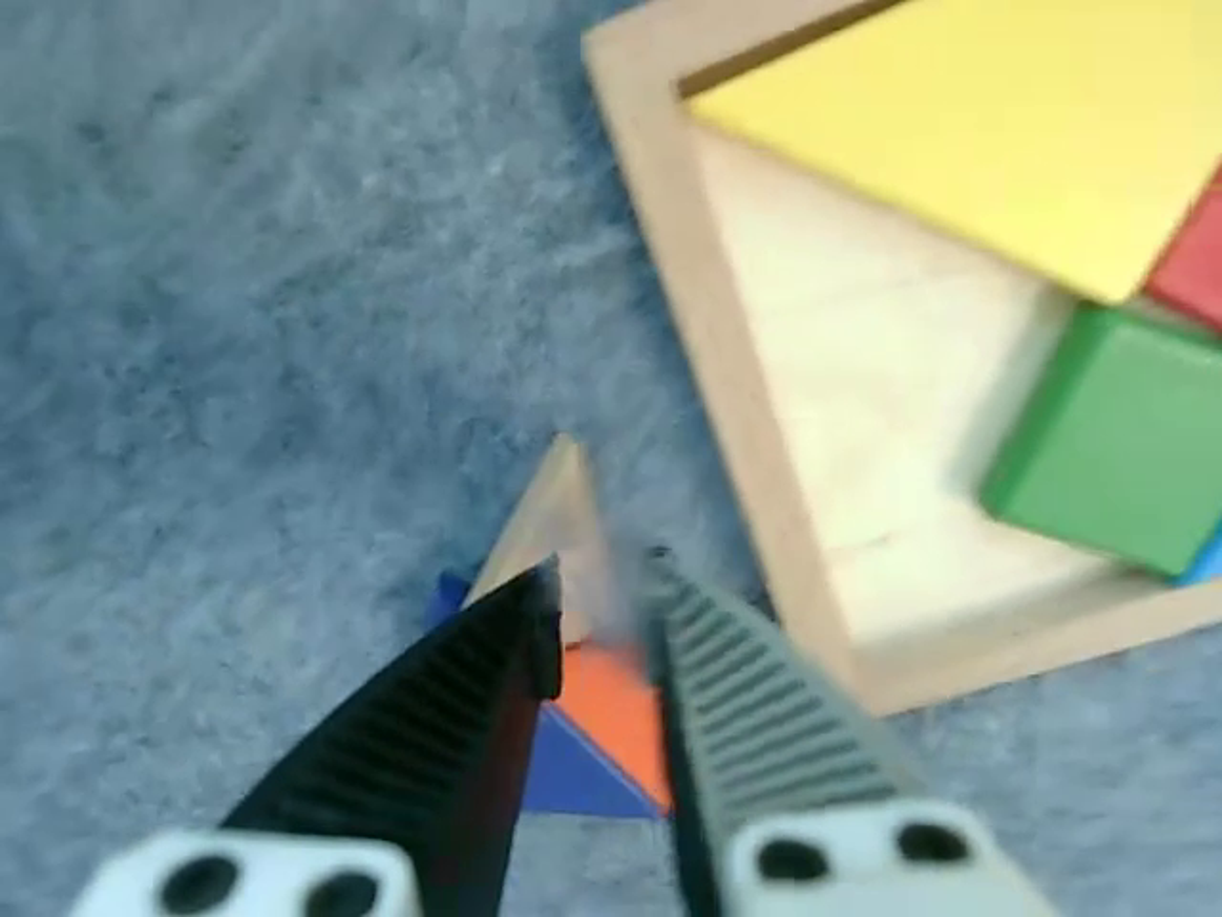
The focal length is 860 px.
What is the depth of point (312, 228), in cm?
12.9
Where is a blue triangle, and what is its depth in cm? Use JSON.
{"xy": [569, 778], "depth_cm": 15.8}
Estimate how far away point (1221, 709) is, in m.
0.16
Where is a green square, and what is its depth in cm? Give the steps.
Position in the image: (1110, 463)
Edge pixels: (1087, 545), (1158, 323)
Span in the image = sqrt((1158 - 1087)^2 + (545 - 323)^2) = 233 px
Physical span: about 3.6 cm
Depth = focal length * physical span / span in the image = 860 * 3.6 / 233 = 13.3 cm
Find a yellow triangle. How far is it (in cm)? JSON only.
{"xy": [1045, 128], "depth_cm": 11.2}
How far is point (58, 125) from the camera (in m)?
0.12
